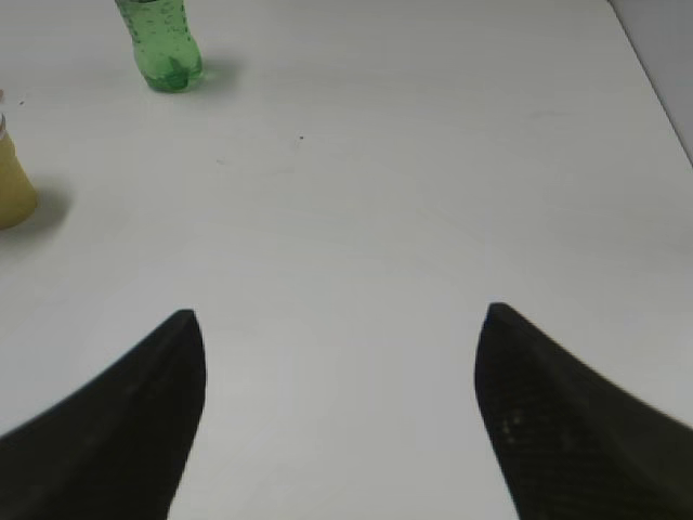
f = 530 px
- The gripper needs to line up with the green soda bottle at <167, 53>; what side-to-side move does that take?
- Around 15.0 cm left.
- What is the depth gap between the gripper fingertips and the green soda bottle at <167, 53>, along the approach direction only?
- 41.1 cm forward.
